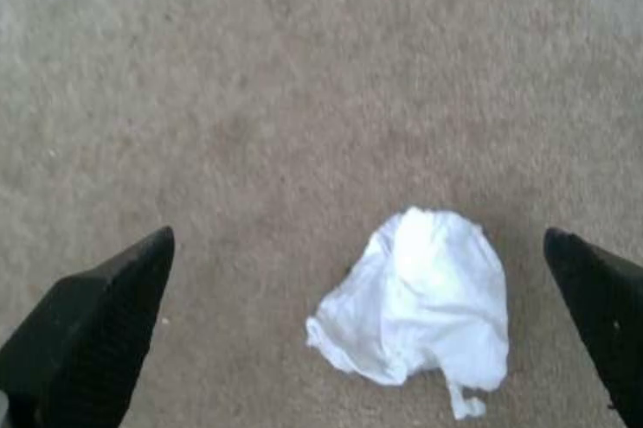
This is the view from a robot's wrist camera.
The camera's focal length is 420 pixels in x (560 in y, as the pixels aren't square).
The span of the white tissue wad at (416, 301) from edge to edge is 8 cm.
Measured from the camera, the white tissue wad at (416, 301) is 21 cm away.
